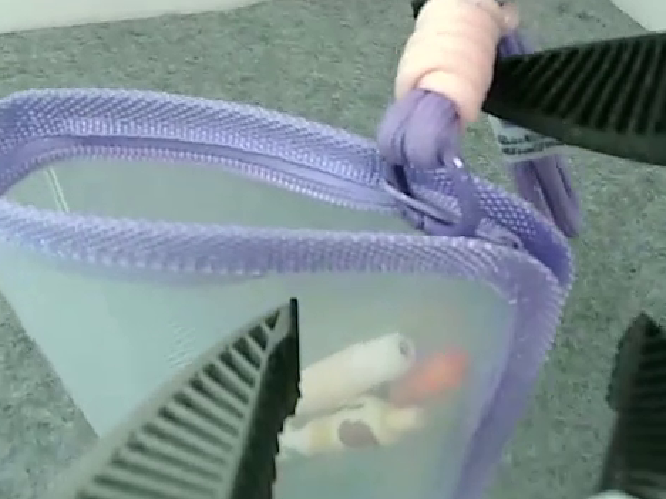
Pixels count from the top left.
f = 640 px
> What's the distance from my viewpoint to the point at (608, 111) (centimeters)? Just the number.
11.2
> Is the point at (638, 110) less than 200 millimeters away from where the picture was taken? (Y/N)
Y
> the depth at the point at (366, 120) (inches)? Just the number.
19.2
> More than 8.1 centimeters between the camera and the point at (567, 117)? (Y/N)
Y
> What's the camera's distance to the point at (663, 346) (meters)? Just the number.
0.103
